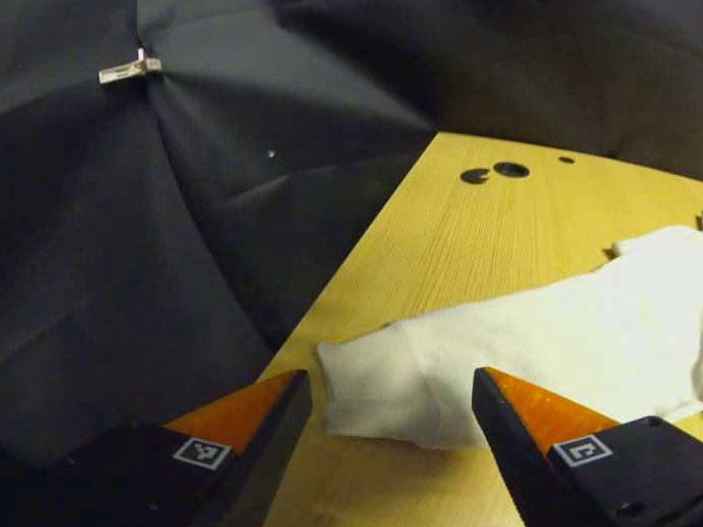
Question: How far away from the viewer does the spot at pixel [445, 108] sit? A rough figure will do.
Answer: 465 millimeters

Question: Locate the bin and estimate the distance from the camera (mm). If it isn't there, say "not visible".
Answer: not visible

Question: Does the photo show a wooden table?
Answer: yes

